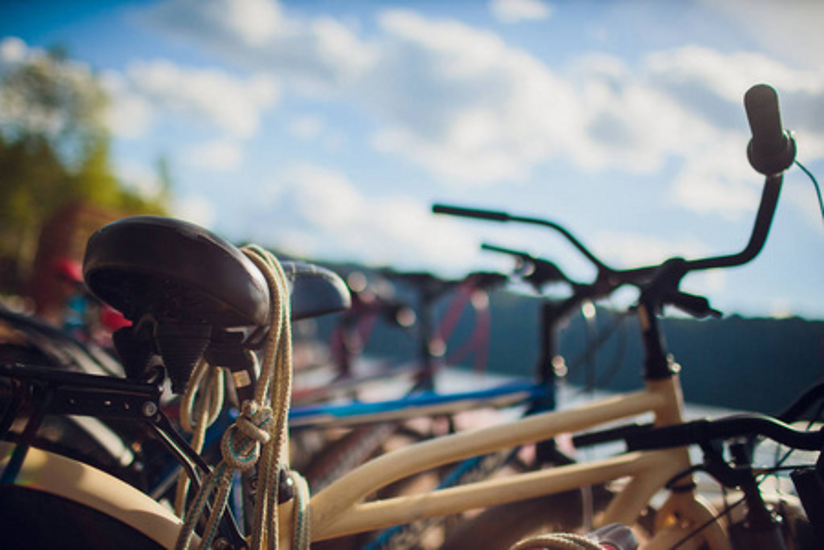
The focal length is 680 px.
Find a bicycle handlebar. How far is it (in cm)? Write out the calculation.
Location: (762, 158)
Edge pixels: (440, 213), (791, 162)
Apparent size = sqrt((791 - 440)^2 + (213 - 162)^2) = 355 px
Actual size: about 42.5 cm
Distance = focal length * actual size / apparent size = 680 * 42.5 / 355 = 81.4 cm
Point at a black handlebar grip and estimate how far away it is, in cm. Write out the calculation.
Location: (768, 132)
Edge pixels: (757, 85), (775, 173)
Apparent size = sqrt((775 - 757)^2 + (173 - 85)^2) = 90 px
Actual size: about 10.7 cm
Distance = focal length * actual size / apparent size = 680 * 10.7 / 90 = 80.8 cm
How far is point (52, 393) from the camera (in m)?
0.69
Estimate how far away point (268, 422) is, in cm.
77.3
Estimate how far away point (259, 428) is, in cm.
76.3
